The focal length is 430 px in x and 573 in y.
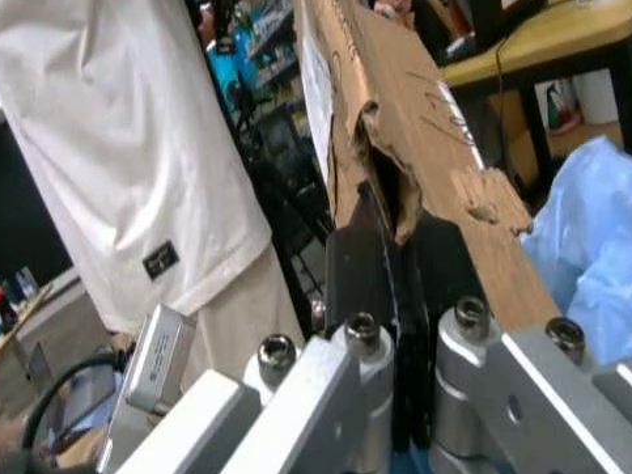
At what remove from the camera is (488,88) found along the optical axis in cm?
126.8

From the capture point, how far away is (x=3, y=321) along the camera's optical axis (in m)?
1.994

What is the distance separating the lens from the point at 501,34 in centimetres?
141.2

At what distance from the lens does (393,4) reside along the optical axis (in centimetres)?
175.9

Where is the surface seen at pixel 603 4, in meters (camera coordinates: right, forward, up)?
(0.770, 1.062, 0.465)

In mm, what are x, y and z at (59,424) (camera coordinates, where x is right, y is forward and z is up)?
(-954, 1655, -524)

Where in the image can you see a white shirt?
(107, 104)

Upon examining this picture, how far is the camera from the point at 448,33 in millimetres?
1830

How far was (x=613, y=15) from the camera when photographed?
37.49 inches

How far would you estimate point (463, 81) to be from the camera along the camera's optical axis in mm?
1341

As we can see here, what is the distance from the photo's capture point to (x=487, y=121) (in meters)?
1.742
